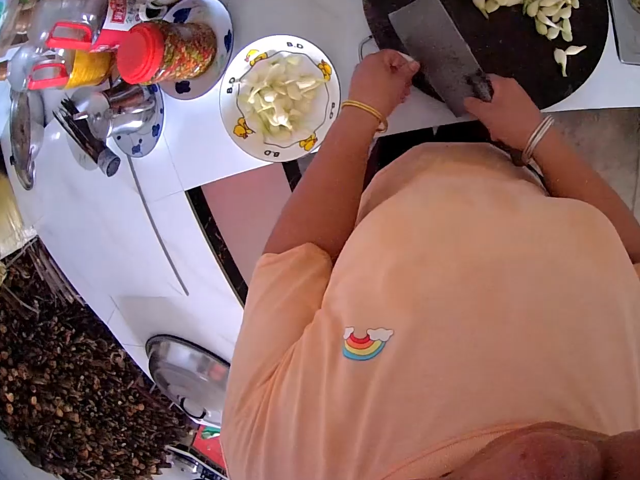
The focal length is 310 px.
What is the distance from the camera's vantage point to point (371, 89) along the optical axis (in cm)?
34.3

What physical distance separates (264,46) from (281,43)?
2.9 centimetres

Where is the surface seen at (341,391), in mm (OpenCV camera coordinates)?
(9, 93, 176)

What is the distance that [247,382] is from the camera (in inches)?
8.46

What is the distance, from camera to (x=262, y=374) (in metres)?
0.213

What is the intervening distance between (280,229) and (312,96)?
0.733ft

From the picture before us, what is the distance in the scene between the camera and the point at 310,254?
332 mm

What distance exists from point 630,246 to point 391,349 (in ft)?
1.016

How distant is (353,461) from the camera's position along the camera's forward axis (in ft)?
0.487

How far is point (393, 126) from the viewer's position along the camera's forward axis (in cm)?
42.9

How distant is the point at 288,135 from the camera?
49.1 centimetres

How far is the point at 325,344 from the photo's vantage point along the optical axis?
8.08 inches

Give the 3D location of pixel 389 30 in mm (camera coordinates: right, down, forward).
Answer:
(79, -283, 347)

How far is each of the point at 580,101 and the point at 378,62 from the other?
31.8 centimetres

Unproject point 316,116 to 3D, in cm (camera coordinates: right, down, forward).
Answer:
(-1.1, -19.3, 47.0)

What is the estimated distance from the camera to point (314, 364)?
196 millimetres
